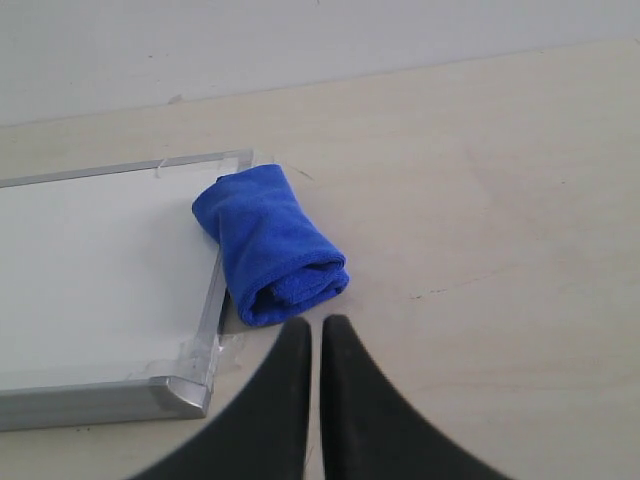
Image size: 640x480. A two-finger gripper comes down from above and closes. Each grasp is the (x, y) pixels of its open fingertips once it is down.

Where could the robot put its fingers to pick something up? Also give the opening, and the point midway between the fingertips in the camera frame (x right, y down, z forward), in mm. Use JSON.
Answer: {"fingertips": [[212, 257], [316, 217]], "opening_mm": 88, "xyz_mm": [-42, 14, 389]}

